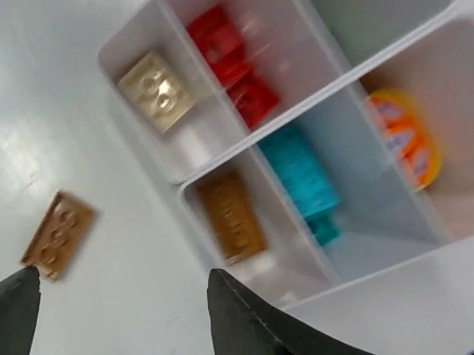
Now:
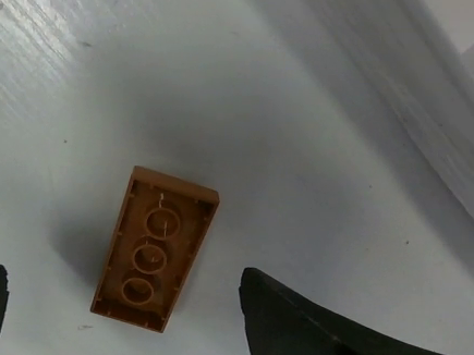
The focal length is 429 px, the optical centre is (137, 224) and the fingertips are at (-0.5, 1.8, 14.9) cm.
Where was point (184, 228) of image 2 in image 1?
[79, 223]
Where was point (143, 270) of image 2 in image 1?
[53, 242]
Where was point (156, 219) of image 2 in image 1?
[65, 215]
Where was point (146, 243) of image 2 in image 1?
[58, 227]
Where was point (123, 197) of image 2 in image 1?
[51, 202]
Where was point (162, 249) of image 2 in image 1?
[65, 233]
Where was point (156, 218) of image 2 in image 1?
[65, 215]
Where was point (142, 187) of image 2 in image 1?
[62, 199]
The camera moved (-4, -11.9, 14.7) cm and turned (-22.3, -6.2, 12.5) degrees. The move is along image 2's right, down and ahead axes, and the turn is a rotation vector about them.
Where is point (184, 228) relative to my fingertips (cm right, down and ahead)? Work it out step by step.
Match in image 1: (79, 223)
Lens distortion: small
With the camera's turn undone = (79, 223) rotated by (22.3, 6.2, -12.5) degrees = (105, 58)
Parallax in y = 58 - 228 = -170 px
Pixels from centre = 58 - 224 = -166 px
Depth = (focal length * move down - pixels from centre * move ahead) / parallax = (429 * (-11.9) - (-166) * 14.7) / (-170) = (-5105.1 - (-2440.2)) / (-170) = -2664.9 / (-170) = 15.7 cm
Right of the camera = (x - centre x) * depth / focal length = (184 - 137) * 15.7 / 429 = 1.7 cm
Down from the camera = (y - centre y) * depth / focal length = (228 - 224) * 15.7 / 429 = 0.1 cm
Offset = (right, down, depth) - fingertips = (1.7, 0.1, 15.7) - (-0.5, 1.8, 14.9) = (2.2, -1.7, 0.8) cm
Would closing now pinch that exact spot? no
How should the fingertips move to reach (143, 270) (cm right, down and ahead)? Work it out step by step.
Match in image 1: (53, 242)
Lens distortion: small
With the camera's turn undone = (53, 242) rotated by (22.3, 6.2, -12.5) degrees = (85, 85)
Parallax in y = 85 - 270 = -185 px
Pixels from centre = 85 - 224 = -139 px
Depth = (focal length * move down - pixels from centre * move ahead) / parallax = (429 * (-11.9) - (-139) * 14.7) / (-185) = (-5105.1 - (-2043.3)) / (-185) = -3061.8 / (-185) = 16.6 cm
Right of the camera = (x - centre x) * depth / focal length = (143 - 137) * 16.6 / 429 = 0.2 cm
Down from the camera = (y - centre y) * depth / focal length = (270 - 224) * 16.6 / 429 = 1.8 cm
Offset = (right, down, depth) - fingertips = (0.2, 1.8, 16.6) - (-0.5, 1.8, 14.9) = (0.7, 0.0, 1.7) cm
Would closing now pinch that exact spot? maybe
